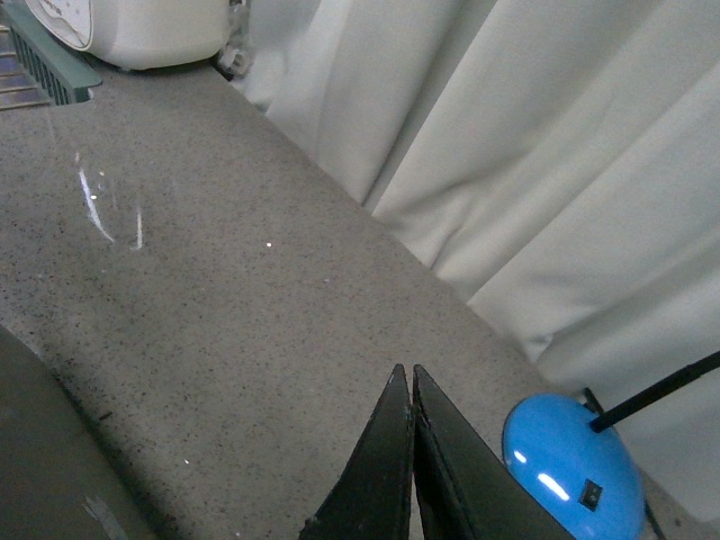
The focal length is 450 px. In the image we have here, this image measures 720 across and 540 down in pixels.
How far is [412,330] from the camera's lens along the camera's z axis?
0.446 meters

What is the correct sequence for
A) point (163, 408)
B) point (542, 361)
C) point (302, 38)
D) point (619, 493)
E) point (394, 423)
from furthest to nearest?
point (302, 38), point (542, 361), point (619, 493), point (163, 408), point (394, 423)

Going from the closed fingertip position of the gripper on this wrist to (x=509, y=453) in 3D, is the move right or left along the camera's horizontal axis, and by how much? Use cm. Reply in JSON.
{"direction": "right", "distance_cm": 11.9}

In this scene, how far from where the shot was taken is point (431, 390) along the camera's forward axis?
88 mm

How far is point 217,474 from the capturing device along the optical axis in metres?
0.306

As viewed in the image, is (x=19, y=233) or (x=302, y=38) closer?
(x=19, y=233)

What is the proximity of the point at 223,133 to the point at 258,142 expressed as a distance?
0.043 m

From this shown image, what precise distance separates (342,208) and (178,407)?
29.2 centimetres

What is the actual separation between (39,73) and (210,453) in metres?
0.537

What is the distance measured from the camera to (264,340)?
385 mm

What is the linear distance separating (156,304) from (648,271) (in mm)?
405

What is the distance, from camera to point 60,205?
1.325 feet

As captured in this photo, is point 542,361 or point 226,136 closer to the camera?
point 542,361

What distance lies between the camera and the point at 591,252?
369mm

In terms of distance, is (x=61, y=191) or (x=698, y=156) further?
(x=61, y=191)

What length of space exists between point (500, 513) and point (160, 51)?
0.631 m

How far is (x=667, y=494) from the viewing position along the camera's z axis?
418mm

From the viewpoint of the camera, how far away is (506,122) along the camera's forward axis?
1.315 ft

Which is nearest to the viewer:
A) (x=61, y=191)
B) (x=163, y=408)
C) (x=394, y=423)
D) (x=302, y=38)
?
(x=394, y=423)

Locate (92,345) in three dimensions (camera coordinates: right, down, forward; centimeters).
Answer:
(-20.2, 5.3, 33.4)

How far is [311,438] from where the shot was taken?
0.343 m

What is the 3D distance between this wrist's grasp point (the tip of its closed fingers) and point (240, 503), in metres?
0.254

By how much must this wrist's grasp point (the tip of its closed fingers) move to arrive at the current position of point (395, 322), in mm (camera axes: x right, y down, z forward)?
(26, 24, 345)

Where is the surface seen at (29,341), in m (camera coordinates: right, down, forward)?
(-0.240, 0.048, 0.322)

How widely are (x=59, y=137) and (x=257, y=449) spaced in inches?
14.97

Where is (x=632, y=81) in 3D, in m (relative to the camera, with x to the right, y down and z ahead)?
(0.209, -0.149, 0.342)

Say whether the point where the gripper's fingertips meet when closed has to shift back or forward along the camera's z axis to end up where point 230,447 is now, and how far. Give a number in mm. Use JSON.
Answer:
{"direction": "forward", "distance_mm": 220}
